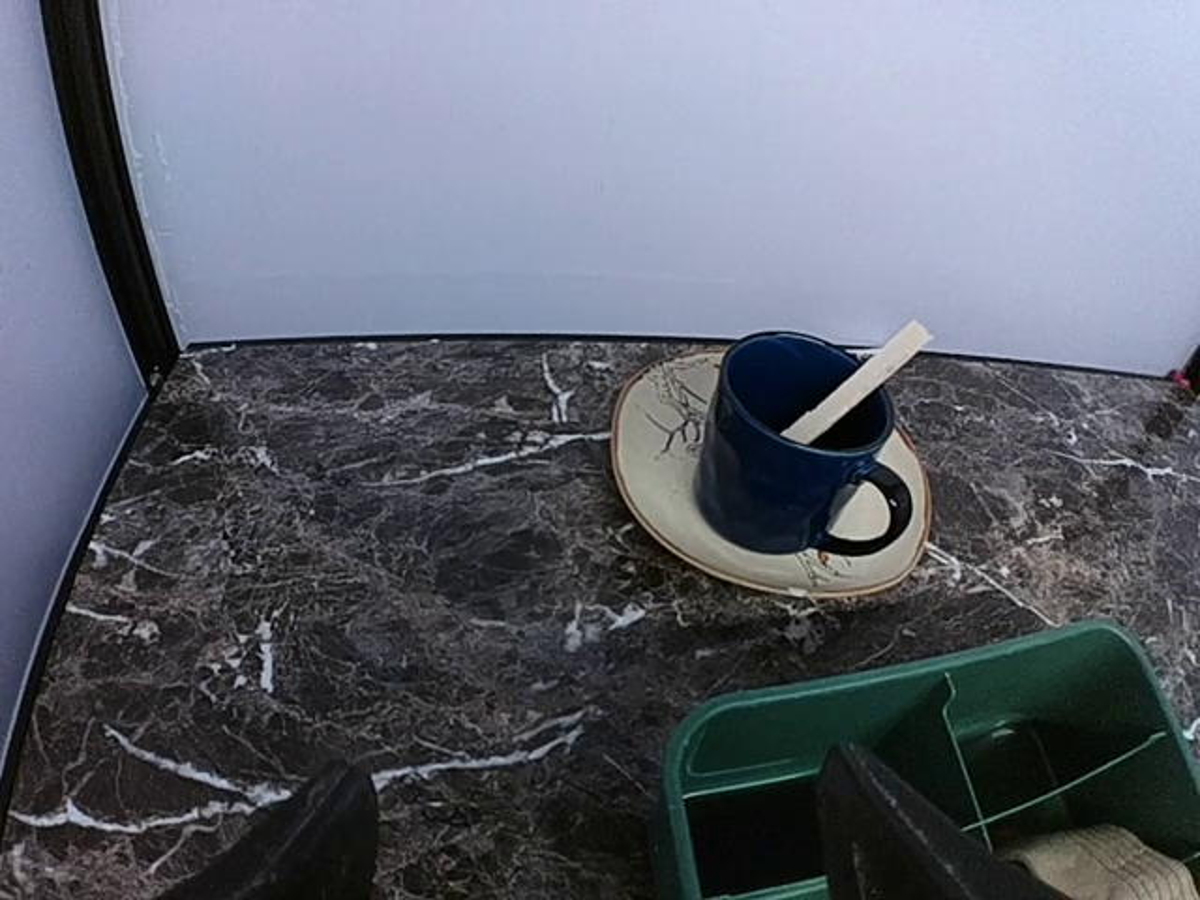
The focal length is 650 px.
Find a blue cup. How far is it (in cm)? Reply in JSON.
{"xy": [773, 492], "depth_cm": 29.0}
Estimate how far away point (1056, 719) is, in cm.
25.2
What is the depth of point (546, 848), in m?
0.23
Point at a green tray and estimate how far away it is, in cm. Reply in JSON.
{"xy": [1043, 732], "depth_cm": 25.8}
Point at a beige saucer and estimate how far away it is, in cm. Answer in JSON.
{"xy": [664, 402], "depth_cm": 40.1}
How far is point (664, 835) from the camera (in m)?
0.18
